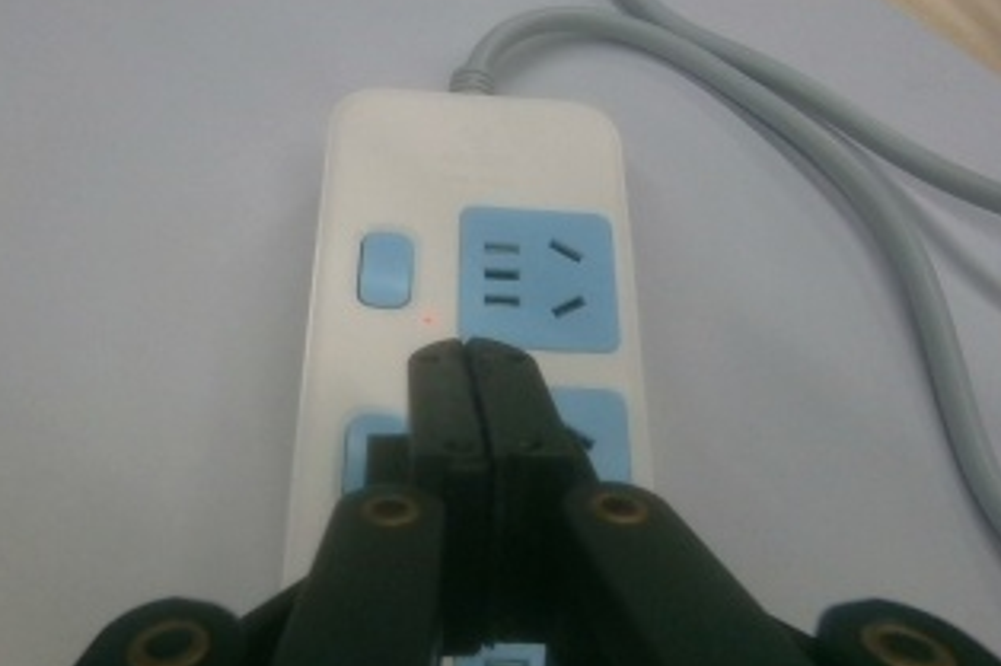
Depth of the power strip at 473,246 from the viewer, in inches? 6.1 in
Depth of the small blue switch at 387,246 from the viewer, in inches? 6.0 in
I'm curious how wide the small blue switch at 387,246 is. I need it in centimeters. 1.1 cm
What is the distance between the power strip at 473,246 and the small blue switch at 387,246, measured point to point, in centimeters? 1.9 cm
